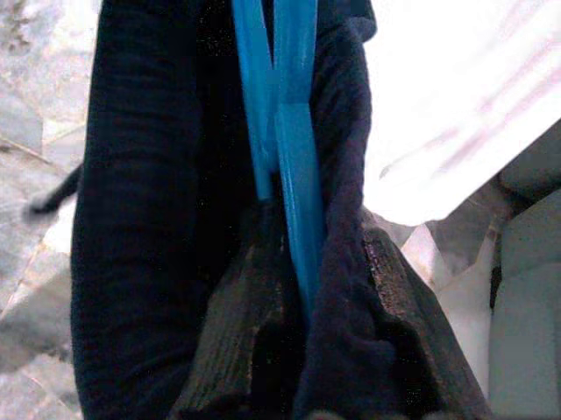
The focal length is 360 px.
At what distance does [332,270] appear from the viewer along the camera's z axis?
2.43 inches

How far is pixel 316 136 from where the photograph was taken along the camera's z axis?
0.293 feet

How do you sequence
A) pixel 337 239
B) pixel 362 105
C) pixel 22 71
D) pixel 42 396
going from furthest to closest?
pixel 22 71, pixel 42 396, pixel 362 105, pixel 337 239

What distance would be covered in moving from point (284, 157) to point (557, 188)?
1.02m

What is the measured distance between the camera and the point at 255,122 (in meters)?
0.10

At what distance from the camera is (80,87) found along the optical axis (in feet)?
2.68

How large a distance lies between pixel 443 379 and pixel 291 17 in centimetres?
7.0

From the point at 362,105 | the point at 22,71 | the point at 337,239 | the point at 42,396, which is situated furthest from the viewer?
the point at 22,71

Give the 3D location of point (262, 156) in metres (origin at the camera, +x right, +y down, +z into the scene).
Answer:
(-0.005, -0.013, 0.092)

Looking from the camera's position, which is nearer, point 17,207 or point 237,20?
point 237,20

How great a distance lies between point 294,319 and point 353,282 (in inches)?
0.48

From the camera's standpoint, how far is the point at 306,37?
0.241 ft

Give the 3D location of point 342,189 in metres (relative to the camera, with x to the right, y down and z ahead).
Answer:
(0.013, -0.004, 0.075)

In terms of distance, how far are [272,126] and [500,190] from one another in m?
1.14

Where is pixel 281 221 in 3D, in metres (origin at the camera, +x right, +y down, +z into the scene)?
(0.000, 0.003, 0.076)

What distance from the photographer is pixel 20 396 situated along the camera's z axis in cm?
59.0

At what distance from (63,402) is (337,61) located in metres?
0.74

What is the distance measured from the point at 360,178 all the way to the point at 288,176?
1.6 cm

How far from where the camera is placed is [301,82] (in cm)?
7.8

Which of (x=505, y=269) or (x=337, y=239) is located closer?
(x=337, y=239)

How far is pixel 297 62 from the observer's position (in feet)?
0.25

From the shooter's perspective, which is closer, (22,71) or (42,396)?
(42,396)

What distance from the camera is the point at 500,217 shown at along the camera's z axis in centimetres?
100.0
